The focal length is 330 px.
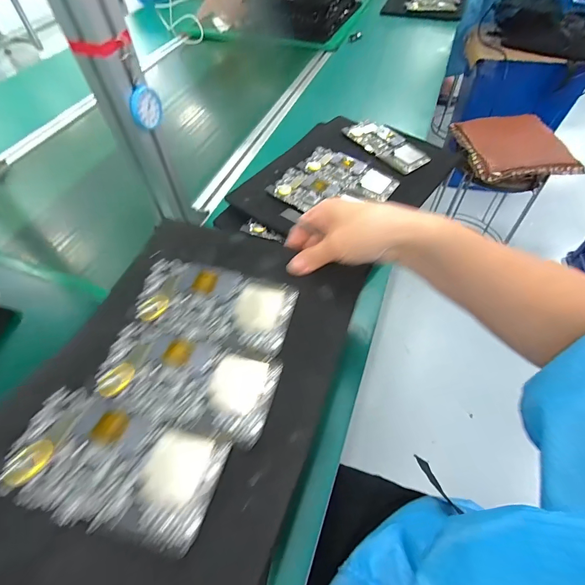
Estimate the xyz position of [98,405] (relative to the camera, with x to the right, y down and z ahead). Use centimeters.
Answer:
(-15.9, 9.2, 27.3)

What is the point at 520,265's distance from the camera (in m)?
0.284

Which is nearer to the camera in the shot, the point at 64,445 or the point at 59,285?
the point at 64,445

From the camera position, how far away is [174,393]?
283 mm

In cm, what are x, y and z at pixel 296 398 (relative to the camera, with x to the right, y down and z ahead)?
(0.3, 9.0, 28.5)

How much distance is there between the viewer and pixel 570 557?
0.166m

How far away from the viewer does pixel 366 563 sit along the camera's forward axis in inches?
13.33

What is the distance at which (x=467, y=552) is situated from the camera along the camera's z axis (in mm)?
212

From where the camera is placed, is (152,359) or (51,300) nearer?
(152,359)

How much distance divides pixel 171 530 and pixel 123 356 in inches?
5.82

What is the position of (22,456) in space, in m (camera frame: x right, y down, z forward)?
(-0.195, 0.118, 0.241)

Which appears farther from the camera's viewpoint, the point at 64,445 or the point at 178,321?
the point at 178,321

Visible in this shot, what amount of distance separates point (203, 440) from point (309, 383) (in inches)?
3.81

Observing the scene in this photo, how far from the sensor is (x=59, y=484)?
23.1 cm

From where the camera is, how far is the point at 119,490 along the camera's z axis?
232 mm

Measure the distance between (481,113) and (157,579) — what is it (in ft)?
4.863

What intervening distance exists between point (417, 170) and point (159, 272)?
444 mm

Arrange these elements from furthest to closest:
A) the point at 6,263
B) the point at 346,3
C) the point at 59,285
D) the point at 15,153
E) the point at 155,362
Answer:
the point at 346,3
the point at 15,153
the point at 59,285
the point at 6,263
the point at 155,362

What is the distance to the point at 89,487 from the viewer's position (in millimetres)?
231

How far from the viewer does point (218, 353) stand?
0.998ft

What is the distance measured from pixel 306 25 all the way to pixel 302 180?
589 mm

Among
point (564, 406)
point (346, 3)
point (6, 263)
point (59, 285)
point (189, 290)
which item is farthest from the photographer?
point (346, 3)

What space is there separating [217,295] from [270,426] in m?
0.135
